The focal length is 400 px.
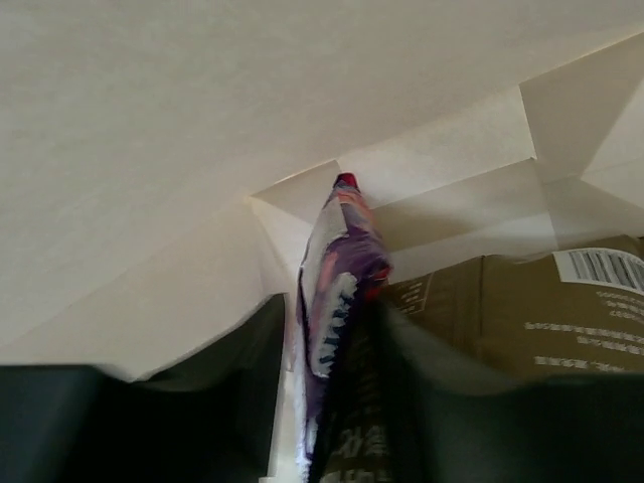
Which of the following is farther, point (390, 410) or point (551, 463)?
point (390, 410)

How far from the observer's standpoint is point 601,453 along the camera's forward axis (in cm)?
3.0

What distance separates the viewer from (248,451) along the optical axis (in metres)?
0.082

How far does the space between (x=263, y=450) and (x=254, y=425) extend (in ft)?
0.053

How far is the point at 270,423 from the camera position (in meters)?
0.109

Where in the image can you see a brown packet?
(543, 313)

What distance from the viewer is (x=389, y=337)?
0.101 meters

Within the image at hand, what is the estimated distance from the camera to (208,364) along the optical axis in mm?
82

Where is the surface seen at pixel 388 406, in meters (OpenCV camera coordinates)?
(0.015, 0.041, 0.103)

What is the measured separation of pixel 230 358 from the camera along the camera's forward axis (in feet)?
0.280

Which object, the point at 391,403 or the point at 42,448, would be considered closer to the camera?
the point at 42,448

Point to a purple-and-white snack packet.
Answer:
[341,266]

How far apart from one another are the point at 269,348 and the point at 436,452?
0.183 ft

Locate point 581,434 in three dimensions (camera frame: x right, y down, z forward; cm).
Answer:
(2.0, 1.5, 3.1)

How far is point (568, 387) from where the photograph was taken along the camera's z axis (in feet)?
0.110

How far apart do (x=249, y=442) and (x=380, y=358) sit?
4.6 cm

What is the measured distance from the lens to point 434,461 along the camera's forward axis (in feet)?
0.209
